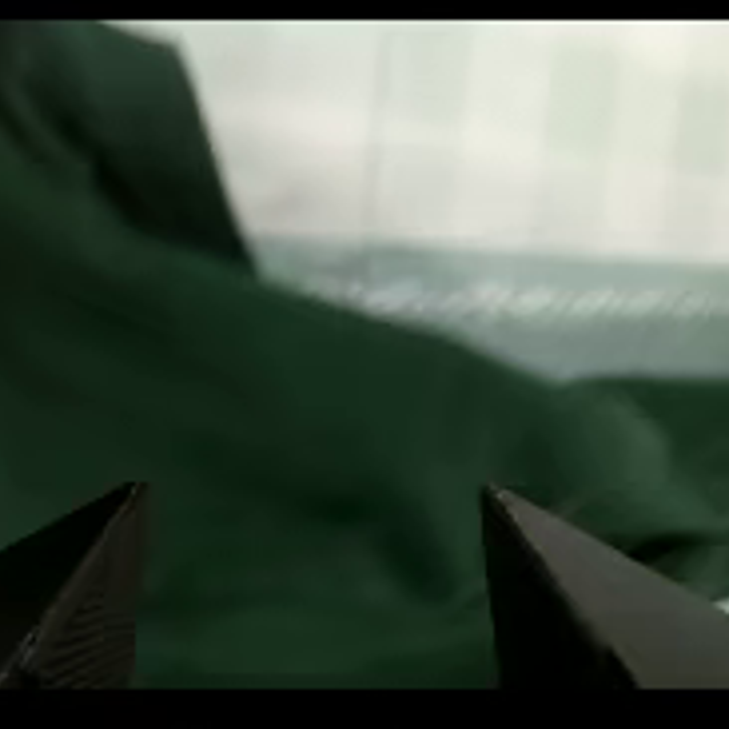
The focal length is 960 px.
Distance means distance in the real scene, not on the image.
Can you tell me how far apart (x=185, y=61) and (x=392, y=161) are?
0.075 m

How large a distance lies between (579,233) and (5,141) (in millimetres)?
213

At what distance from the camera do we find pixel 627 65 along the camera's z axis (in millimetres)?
359

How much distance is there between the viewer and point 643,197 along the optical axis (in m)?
0.379

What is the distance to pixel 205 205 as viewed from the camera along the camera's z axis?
25.6cm

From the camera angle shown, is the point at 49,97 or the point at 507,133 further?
the point at 507,133

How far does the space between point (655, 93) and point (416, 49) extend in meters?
0.124

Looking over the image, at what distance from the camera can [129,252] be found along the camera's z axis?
24.4 cm

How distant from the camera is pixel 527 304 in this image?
0.345m

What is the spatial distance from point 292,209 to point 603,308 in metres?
0.152

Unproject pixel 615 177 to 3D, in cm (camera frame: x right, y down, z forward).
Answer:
(9.5, -7.1, 36.5)

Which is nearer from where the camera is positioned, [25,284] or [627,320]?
[25,284]

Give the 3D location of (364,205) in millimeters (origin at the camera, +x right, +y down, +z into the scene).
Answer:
(0, -48, 290)

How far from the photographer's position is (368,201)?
0.953 ft

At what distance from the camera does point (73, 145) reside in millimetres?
231

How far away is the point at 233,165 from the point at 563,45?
14.2 centimetres

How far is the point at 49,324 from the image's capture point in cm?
23.7

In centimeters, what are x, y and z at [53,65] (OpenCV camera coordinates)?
(-7.4, -7.1, 22.4)

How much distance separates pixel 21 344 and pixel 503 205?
17.0 centimetres

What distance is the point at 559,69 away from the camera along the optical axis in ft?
1.103

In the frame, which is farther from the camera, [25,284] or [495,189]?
[495,189]
